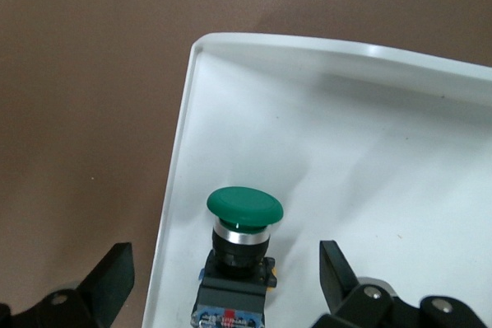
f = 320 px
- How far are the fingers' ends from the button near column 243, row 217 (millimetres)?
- 29 mm
